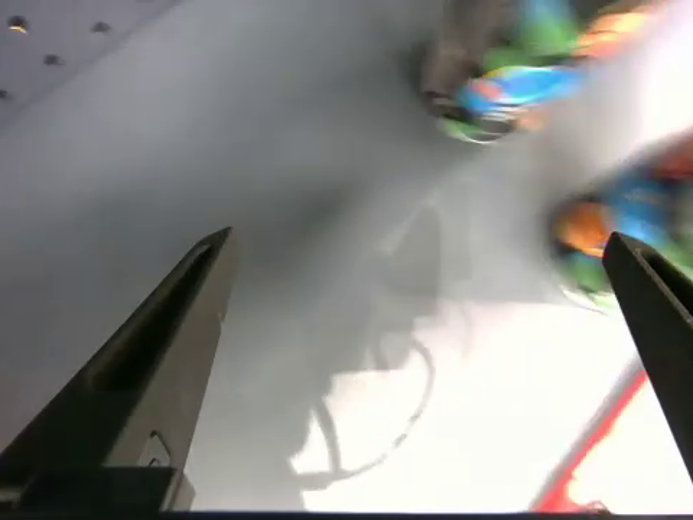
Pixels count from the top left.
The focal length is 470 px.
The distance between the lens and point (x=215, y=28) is 233 mm.
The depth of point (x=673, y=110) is 240 mm.
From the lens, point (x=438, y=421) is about 201 mm away.
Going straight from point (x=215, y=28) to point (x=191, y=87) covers 33 mm.
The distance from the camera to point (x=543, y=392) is 206 mm.
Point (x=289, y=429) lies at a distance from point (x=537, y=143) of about 179 mm.
